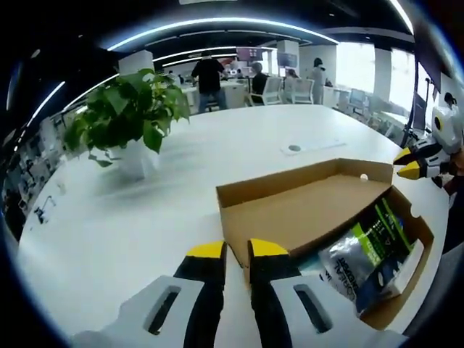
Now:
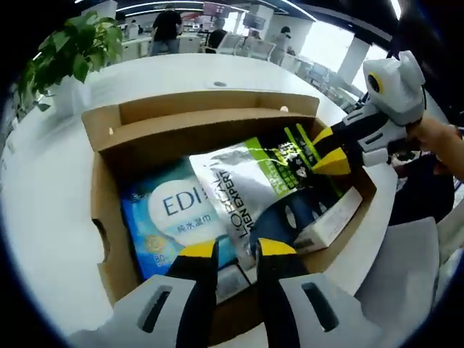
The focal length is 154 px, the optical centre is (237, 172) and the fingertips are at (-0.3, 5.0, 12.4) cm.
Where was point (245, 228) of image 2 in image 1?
[354, 294]
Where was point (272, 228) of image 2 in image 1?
[369, 289]
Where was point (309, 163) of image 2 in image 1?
[392, 231]
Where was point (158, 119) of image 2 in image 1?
[264, 201]
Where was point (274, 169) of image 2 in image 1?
[371, 246]
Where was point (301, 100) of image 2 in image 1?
[376, 167]
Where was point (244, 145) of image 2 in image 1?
[352, 233]
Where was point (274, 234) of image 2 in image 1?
[369, 293]
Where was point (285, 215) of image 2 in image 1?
[377, 279]
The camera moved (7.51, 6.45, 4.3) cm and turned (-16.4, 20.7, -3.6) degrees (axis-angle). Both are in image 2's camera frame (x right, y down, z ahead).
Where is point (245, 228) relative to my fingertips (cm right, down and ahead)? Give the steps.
In image 1: (354, 294)
Lens distortion: too large to triangulate
Depth ≈ 13.0 cm
Right of the camera ≈ 0.7 cm
Down from the camera ≈ 5.0 cm
From the fingertips = (right, down, depth) - fingertips = (0.7, 5.0, 13.0) - (-0.3, 5.0, 12.4) = (1.0, 0.0, 0.6) cm
If I closed now, would that point be between the fingertips? maybe
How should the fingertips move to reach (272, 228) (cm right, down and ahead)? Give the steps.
In image 1: (369, 289)
Lens distortion: too large to triangulate
Depth ≈ 13.3 cm
Right of the camera ≈ 3.2 cm
Down from the camera ≈ 5.1 cm
From the fingertips = (right, down, depth) - fingertips = (3.2, 5.1, 13.3) - (-0.3, 5.0, 12.4) = (3.5, 0.1, 0.9) cm
If I closed now, would that point be between the fingertips? maybe
